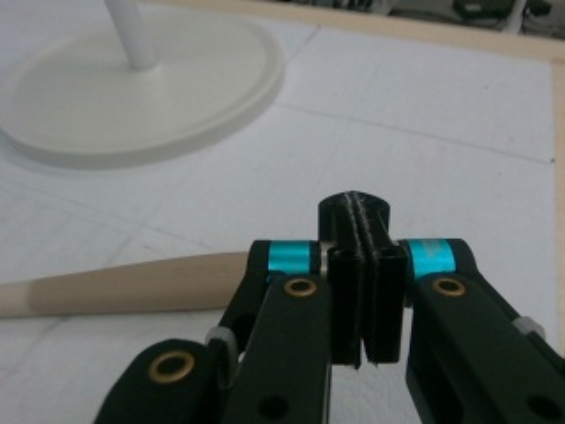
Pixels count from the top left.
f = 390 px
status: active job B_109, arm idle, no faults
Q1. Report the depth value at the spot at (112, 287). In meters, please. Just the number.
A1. 0.164

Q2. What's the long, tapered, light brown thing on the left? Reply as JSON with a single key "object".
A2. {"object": "wooden stick"}

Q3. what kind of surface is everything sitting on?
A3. A white tabletop with faint lines

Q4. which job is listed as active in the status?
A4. The active job is B_109.

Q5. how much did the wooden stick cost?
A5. I can't tell the wooden stick's price from a photo.

